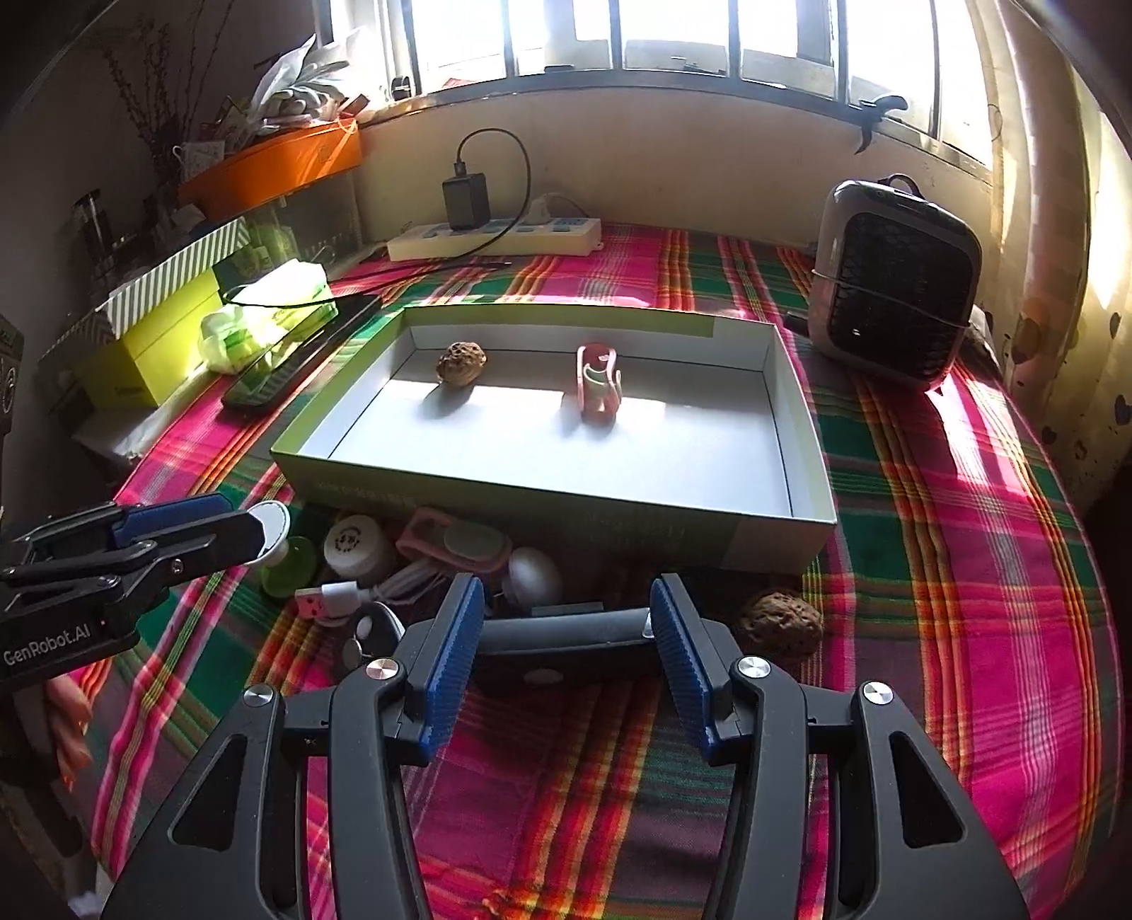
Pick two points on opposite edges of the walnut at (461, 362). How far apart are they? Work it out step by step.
Actual size ≈ 2.8 cm
Edge pixels: (448, 383), (475, 343)
Apparent size = √((475 - 448)² + (383 - 343)²) = 48 px
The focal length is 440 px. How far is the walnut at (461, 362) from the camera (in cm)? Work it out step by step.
Depth = focal length × actual size / apparent size = 440 × 2.8 / 48 = 25.7 cm
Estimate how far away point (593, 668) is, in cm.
12.5
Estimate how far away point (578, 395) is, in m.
0.239
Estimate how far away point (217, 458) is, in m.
0.234
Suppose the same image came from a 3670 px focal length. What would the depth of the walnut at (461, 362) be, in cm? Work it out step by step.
Depth = focal length × actual size / apparent size = 3670 × 2.8 / 48 = 214.1 cm
